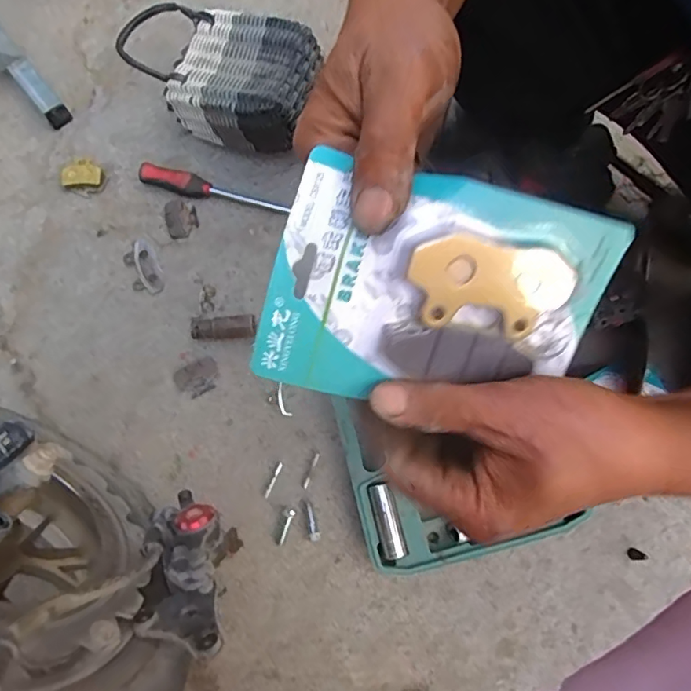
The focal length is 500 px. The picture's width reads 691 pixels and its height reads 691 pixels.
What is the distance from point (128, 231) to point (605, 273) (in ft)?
1.984

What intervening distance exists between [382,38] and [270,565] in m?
0.537

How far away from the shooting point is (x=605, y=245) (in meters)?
0.221

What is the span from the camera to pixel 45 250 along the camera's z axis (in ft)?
2.147

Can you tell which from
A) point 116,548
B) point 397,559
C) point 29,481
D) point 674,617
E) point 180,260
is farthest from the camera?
point 180,260

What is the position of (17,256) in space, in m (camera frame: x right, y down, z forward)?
(-0.427, -0.116, 0.654)

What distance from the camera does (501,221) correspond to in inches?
8.09

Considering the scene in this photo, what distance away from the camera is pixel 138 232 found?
664 mm

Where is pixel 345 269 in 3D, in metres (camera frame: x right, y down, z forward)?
(0.000, -0.031, 0.208)

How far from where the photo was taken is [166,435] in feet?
1.957

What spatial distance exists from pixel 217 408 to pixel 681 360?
0.547 m

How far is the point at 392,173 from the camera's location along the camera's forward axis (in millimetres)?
195

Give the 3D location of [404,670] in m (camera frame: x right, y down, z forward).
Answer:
(0.065, 0.355, 0.547)

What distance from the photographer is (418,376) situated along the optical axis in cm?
22.7

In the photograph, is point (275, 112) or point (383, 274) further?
point (275, 112)

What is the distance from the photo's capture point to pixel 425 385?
225mm

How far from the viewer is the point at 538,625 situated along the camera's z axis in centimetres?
55.6

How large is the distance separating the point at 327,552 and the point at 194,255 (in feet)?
1.321

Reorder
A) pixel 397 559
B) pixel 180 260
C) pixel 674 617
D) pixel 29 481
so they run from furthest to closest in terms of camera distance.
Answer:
pixel 180 260, pixel 397 559, pixel 29 481, pixel 674 617

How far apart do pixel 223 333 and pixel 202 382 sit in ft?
0.216

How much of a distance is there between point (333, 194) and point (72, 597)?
11.68 inches

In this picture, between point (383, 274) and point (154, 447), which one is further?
point (154, 447)

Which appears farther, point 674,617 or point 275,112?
point 275,112
